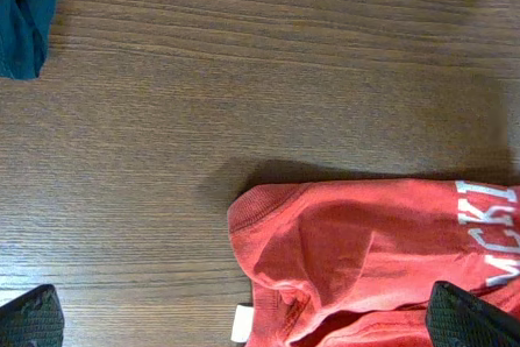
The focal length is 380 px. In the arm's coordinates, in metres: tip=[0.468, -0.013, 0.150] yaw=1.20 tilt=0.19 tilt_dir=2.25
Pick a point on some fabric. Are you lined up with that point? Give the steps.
Fabric: pixel (346, 245)
Spot straight below the gripper: (224, 151)
Error right in the image ≈ 0.078 m
Error up in the image ≈ -0.057 m
Image right, in the arm's axes = (cos(yaw), sin(yaw)) = (cos(1.20), sin(1.20)) = (0.362, 0.932)
Image up, in the arm's axes = (-sin(yaw), cos(yaw)) = (-0.932, 0.362)
Move = error right × image right + error up × image up = 0.078 × (0.362, 0.932) + (-0.057) × (-0.932, 0.362) = (0.081, 0.052) m
Goal = tip + move = (0.468, -0.013) + (0.081, 0.052) = (0.549, 0.039) m
Distance to move = √(0.081² + 0.052²) = 0.096 m
Lined up (within 0.02 m)? 0.096 ≥ 0.02, so no
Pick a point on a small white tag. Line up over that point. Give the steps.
Small white tag: pixel (244, 312)
Spot straight below the gripper: (224, 151)
Error right in the image ≈ 0.015 m
Error up in the image ≈ -0.127 m
Image right, in the arm's axes = (cos(yaw), sin(yaw)) = (cos(1.20), sin(1.20)) = (0.362, 0.932)
Image up, in the arm's axes = (-sin(yaw), cos(yaw)) = (-0.932, 0.362)
Move = error right × image right + error up × image up = 0.015 × (0.362, 0.932) + (-0.127) × (-0.932, 0.362) = (0.124, -0.032) m
Goal = tip + move = (0.468, -0.013) + (0.124, -0.032) = (0.592, -0.045) m
Distance to move = √(0.124² + (-0.032)²) = 0.128 m
Already lined up (within 0.02 m)? 0.128 ≥ 0.02, so no
